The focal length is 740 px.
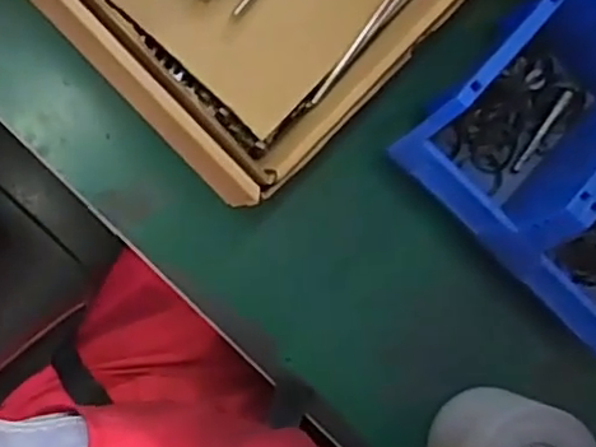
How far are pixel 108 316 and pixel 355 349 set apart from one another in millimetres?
237

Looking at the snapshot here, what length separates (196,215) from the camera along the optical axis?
19.29 inches

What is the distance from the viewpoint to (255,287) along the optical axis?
501 millimetres

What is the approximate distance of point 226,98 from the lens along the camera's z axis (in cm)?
43.8

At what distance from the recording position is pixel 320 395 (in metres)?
0.508

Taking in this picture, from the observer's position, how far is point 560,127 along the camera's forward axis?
558mm

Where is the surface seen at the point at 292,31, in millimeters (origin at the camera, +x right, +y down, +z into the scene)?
(-7, -119, 467)

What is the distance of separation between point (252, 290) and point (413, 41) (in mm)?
188

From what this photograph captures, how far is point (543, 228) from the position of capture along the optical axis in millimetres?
501

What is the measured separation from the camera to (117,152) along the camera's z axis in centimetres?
47.4

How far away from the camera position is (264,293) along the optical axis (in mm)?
502

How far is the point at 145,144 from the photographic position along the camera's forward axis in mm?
479

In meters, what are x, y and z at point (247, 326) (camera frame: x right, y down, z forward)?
(-0.037, 0.071, 0.500)

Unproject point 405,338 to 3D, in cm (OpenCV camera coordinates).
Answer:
(7.2, 8.2, 54.0)
